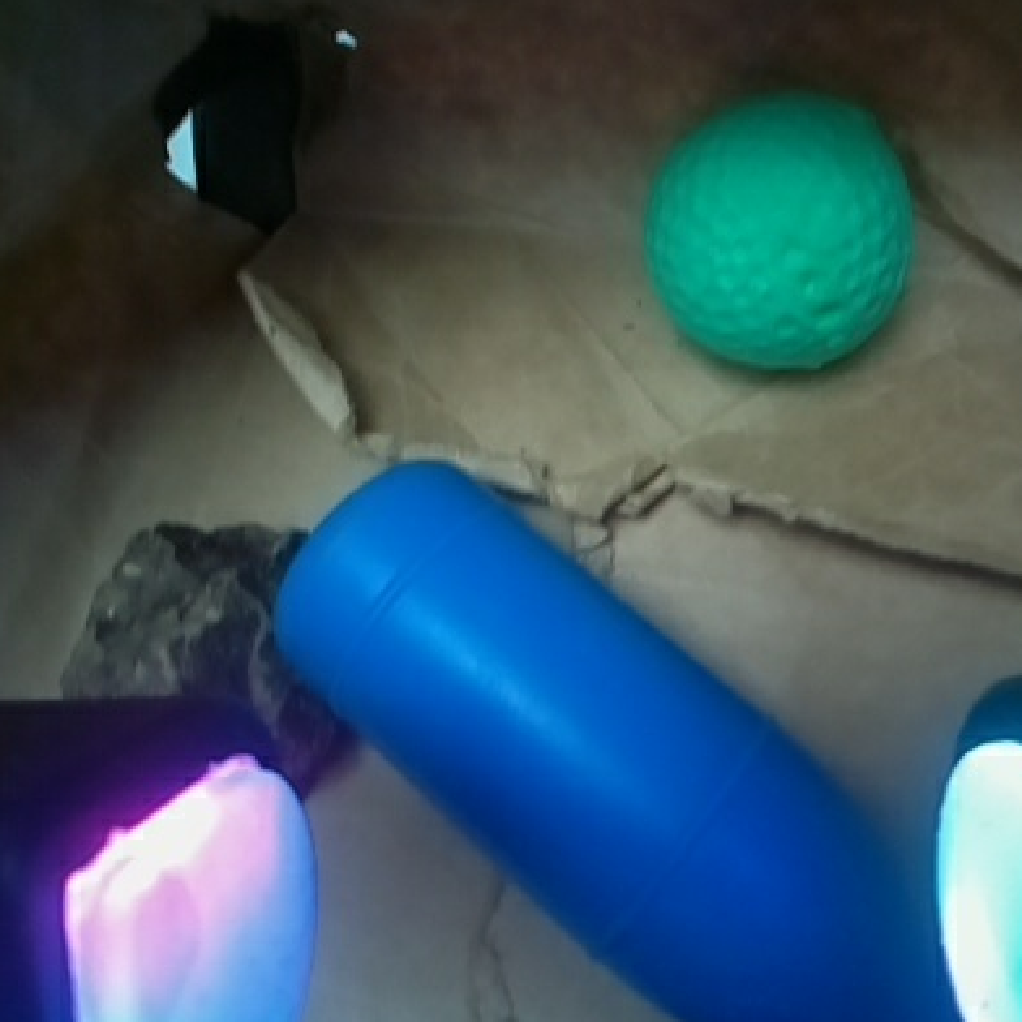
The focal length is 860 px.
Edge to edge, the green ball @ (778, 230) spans 3.8 cm.
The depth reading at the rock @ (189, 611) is 10.5 cm.
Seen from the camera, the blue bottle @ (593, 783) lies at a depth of 9.1 cm.
